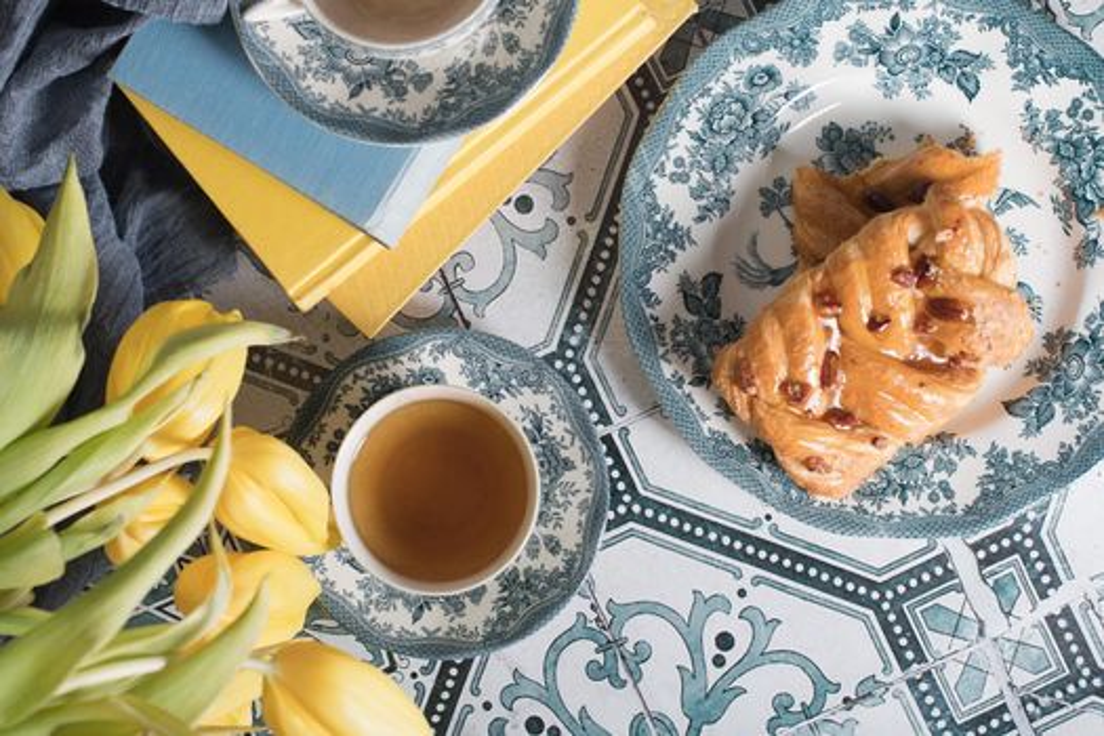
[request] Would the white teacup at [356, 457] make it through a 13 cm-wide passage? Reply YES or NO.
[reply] YES
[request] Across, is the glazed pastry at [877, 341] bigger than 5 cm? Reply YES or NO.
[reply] YES
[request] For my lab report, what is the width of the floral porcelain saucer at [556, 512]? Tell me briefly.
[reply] It measures about 13.9 cm.
